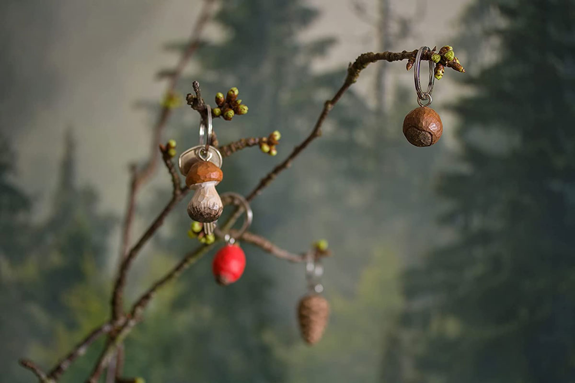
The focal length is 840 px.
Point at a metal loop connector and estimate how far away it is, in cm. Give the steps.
Position in the image: (418, 80)
Edges: (421, 46), (425, 106)
Size in pixels = sqrt((425 - 421)**2 + (106 - 46)**2) = 60 px
Real size ~ 3.2 cm
Distance = focal length * real size / size in pixels = 840 * 3.2 / 60 = 44.8 cm
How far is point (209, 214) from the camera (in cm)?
44.3
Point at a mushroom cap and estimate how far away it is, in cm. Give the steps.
Position in the image: (203, 173)
Edges: (186, 177), (221, 170)
Size in pixels = sqrt((221 - 186)**2 + (177 - 170)**2) = 36 px
Real size ~ 1.9 cm
Distance = focal length * real size / size in pixels = 840 * 1.9 / 36 = 44.3 cm
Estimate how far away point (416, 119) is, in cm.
45.4
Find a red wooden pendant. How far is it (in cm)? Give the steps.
Position in the image: (229, 264)
Edges: (221, 284), (236, 244)
Size in pixels = sqrt((236 - 221)**2 + (284 - 244)**2) = 43 px
Real size ~ 2.9 cm
Distance = focal length * real size / size in pixels = 840 * 2.9 / 43 = 56.7 cm
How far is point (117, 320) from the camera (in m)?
0.61
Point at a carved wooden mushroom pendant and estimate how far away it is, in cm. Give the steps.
Position in the image: (204, 192)
Edges: (203, 160), (205, 222)
Size in pixels = sqrt((205 - 203)**2 + (222 - 160)**2) = 62 px
Real size ~ 3.3 cm
Distance = focal length * real size / size in pixels = 840 * 3.3 / 62 = 44.7 cm
